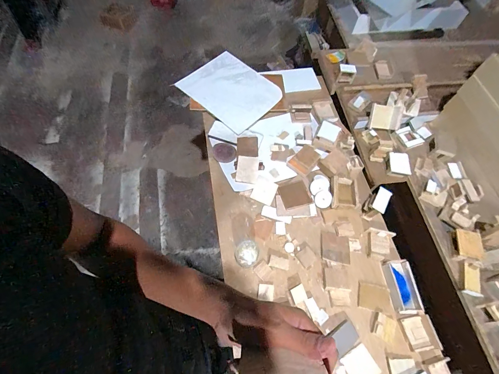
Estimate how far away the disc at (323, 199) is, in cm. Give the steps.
Edges: (323, 190), (323, 209)
Real span ≈ 6.1 cm
Apparent span = 209 - 190 = 19 px
Focal length ≈ 260 px
Depth = focal length · real span / apparent span = 260 · 6.1 / 19 = 83.5 cm
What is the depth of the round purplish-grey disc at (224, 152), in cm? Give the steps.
Edges: (212, 152), (236, 152)
Real span ≈ 8.5 cm
Apparent span = 236 - 212 = 24 px
Depth = focal length · real span / apparent span = 260 · 8.5 / 24 = 92.1 cm
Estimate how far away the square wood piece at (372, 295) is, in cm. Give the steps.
Edges: (357, 297), (390, 297)
Real span ≈ 9.1 cm
Apparent span = 390 - 357 = 33 px
Depth = focal length · real span / apparent span = 260 · 9.1 / 33 = 71.7 cm
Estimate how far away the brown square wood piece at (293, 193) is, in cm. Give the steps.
Edges: (281, 199), (307, 189)
Real span ≈ 9.0 cm
Apparent span = √((307 - 281)² + (199 - 189)²) = 28 px
Depth = focal length · real span / apparent span = 260 · 9.0 / 28 = 83.6 cm
